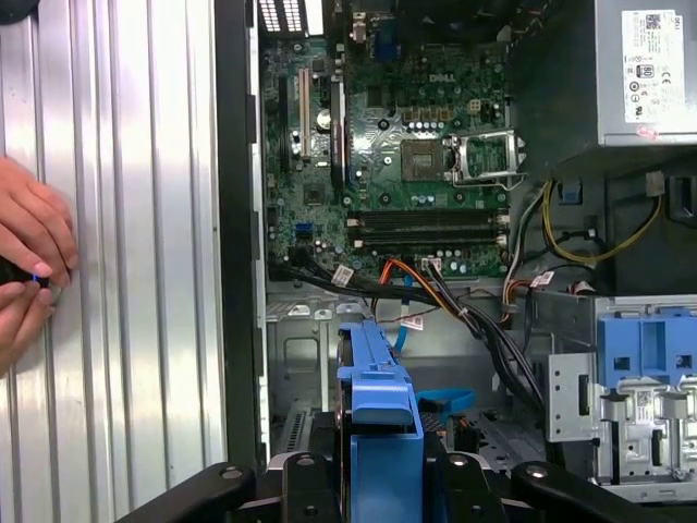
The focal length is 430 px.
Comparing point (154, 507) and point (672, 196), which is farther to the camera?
point (672, 196)

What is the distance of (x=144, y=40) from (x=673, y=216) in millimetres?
507

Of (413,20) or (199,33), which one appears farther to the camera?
(199,33)

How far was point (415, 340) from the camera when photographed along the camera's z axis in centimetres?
45.5

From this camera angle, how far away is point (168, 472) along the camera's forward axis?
452 mm

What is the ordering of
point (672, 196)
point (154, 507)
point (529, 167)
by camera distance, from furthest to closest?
point (529, 167) > point (672, 196) > point (154, 507)

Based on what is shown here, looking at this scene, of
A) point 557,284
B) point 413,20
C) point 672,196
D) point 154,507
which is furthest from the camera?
point 557,284

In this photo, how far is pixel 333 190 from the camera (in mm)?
433

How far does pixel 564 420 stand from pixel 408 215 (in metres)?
0.225

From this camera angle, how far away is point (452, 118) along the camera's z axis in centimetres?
43.4

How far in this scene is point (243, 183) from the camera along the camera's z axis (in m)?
0.276

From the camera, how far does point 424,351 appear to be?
1.493ft

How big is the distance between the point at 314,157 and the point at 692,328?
33.7 centimetres

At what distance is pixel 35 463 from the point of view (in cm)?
44.6

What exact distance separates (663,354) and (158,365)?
44.2 centimetres

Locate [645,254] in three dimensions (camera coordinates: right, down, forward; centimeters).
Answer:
(27.1, -1.1, 38.8)

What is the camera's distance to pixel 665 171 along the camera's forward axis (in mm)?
347

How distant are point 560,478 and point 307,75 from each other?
403mm

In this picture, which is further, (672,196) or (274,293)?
(274,293)

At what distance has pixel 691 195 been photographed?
300 mm

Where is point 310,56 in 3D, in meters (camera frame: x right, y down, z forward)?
(-0.035, -0.211, 0.431)

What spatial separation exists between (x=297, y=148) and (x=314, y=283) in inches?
5.53

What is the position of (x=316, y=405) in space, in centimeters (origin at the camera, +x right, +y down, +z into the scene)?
(-3.1, 14.4, 44.7)
